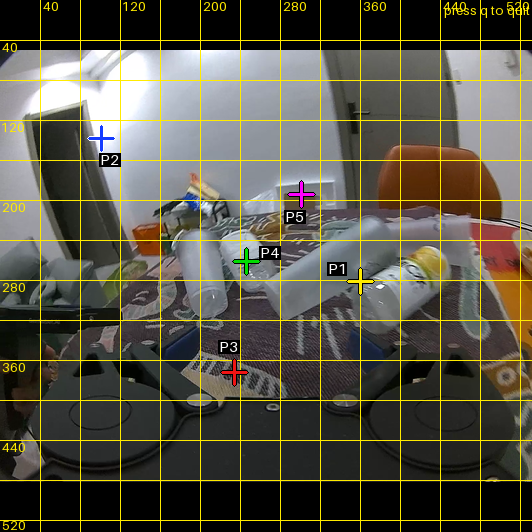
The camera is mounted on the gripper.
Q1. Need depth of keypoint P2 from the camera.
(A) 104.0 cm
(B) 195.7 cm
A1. B

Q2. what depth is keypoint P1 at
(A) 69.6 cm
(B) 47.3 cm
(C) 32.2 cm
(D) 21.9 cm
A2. C

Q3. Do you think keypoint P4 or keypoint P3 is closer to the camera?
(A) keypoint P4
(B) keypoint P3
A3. B

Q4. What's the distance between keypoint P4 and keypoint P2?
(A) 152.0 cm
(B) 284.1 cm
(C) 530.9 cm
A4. B

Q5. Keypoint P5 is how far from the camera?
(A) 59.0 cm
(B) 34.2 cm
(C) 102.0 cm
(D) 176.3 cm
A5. D

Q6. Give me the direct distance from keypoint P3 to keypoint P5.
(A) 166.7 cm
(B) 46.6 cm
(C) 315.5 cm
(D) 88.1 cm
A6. A

